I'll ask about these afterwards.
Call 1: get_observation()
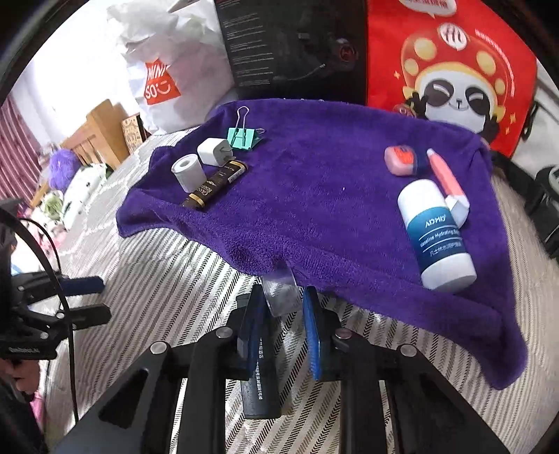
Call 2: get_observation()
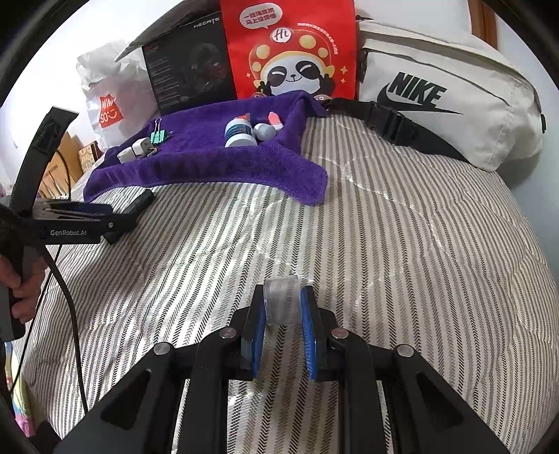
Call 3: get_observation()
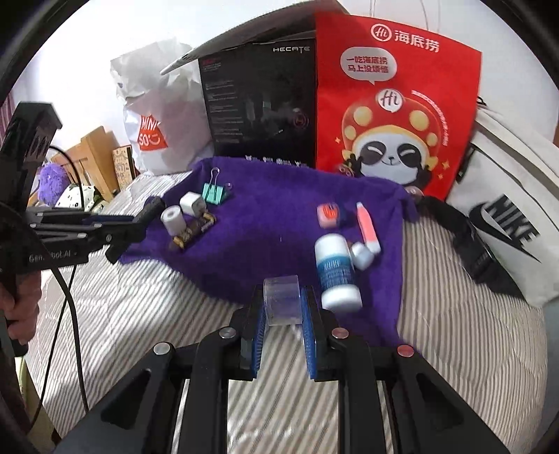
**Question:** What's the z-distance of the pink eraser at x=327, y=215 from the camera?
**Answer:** 261 millimeters

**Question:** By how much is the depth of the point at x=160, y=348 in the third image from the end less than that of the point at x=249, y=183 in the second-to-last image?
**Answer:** 144 millimeters

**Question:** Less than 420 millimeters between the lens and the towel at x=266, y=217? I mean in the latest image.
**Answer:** yes

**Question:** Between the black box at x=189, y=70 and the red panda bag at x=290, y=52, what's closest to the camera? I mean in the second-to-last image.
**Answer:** the red panda bag

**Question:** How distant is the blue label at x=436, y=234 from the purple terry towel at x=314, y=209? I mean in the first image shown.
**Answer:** 95 millimeters

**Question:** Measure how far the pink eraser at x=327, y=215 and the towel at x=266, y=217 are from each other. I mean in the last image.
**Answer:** 85 millimeters

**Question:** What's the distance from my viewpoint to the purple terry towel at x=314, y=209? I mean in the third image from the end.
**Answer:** 169 millimeters

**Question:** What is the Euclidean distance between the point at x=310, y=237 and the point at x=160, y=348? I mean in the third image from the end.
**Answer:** 120 millimeters

